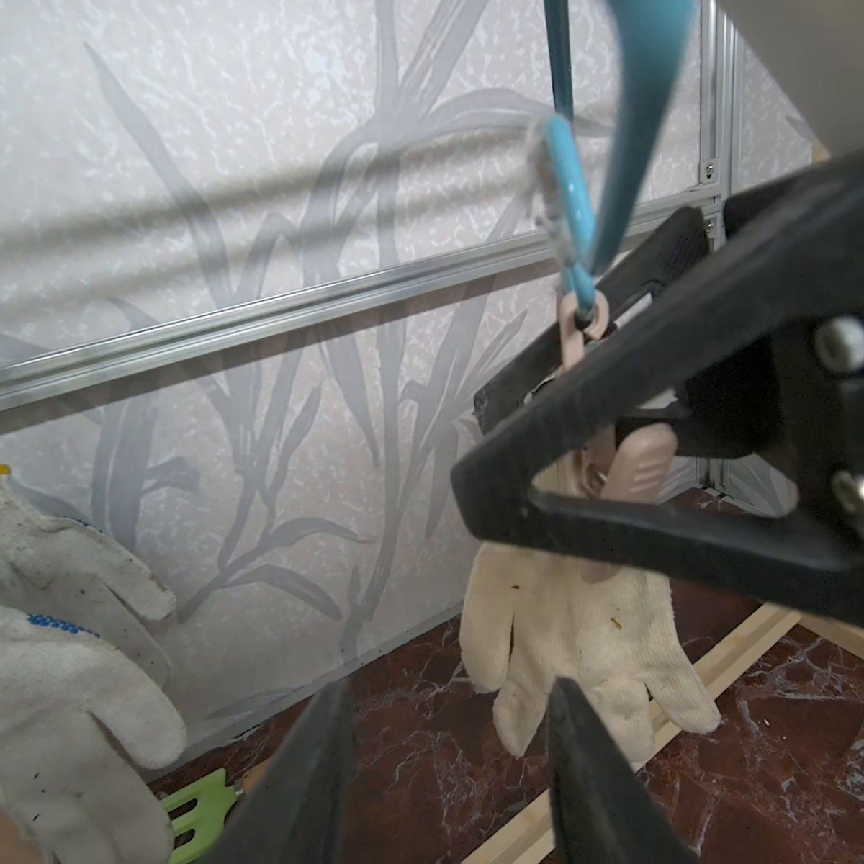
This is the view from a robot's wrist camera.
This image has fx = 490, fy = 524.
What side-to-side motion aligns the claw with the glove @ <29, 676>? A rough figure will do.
8 inches to the left
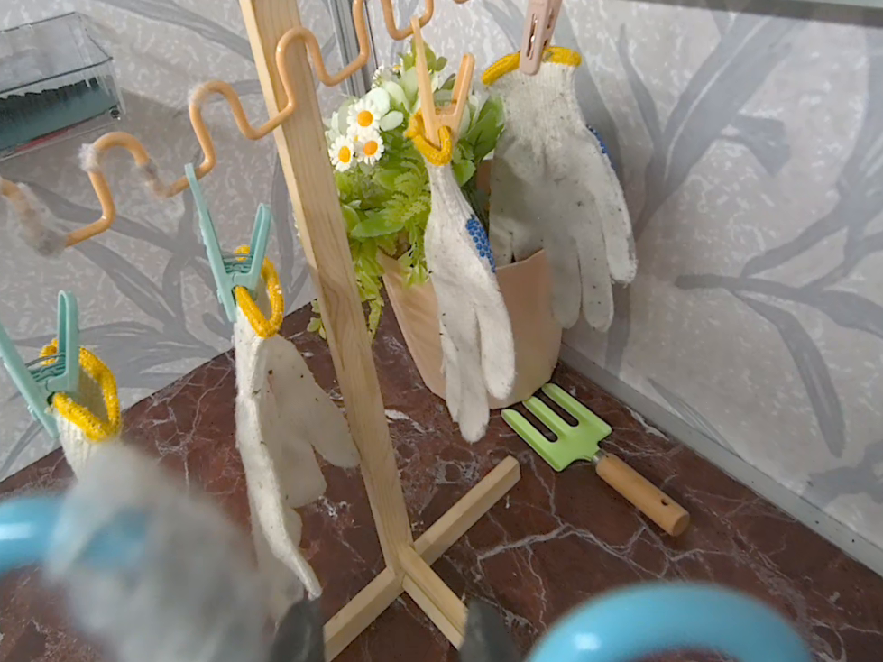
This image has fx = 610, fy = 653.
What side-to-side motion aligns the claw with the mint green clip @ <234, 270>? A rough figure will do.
3 inches to the left
